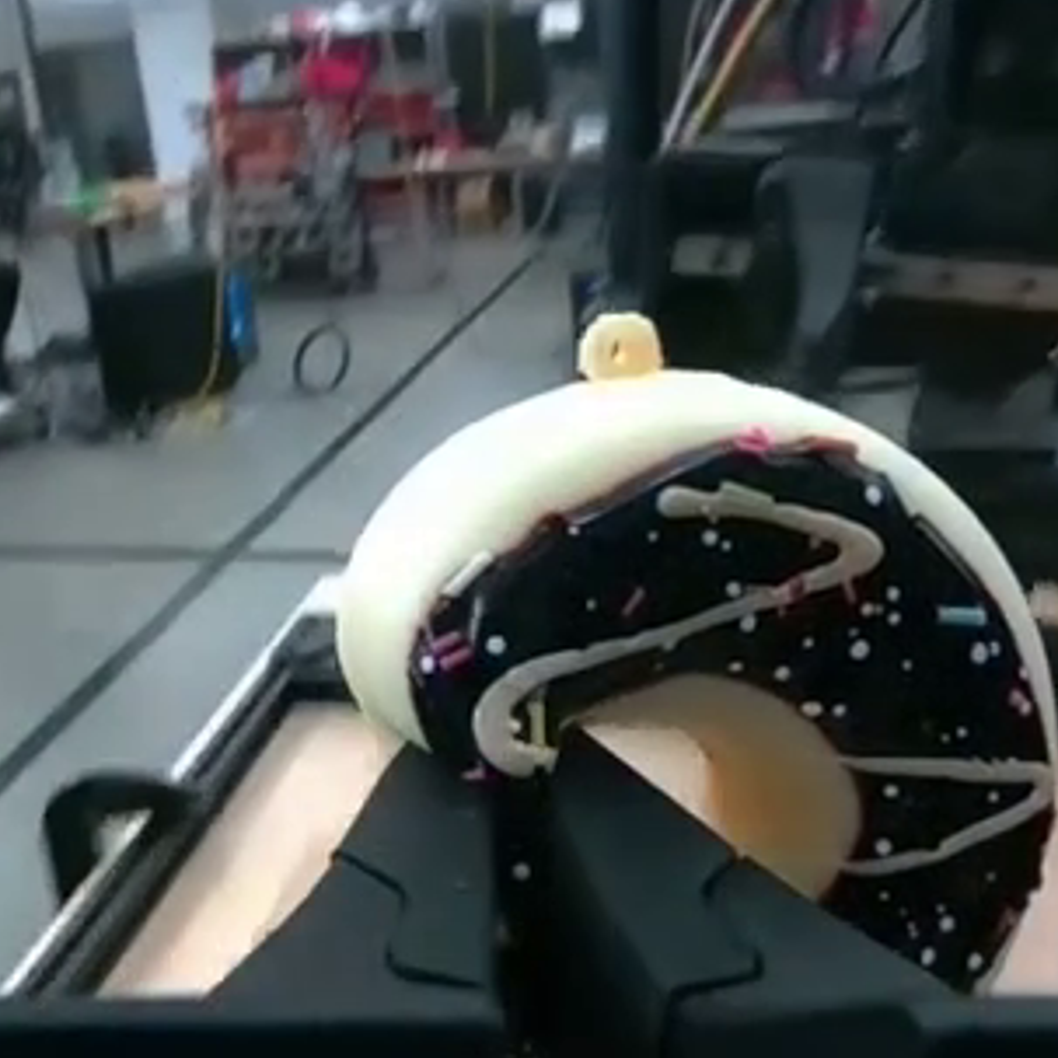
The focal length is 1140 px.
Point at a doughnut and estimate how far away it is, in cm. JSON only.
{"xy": [665, 553], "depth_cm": 9.4}
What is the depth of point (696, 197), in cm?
31.9
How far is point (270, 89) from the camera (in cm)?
505.9
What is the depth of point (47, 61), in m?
4.939
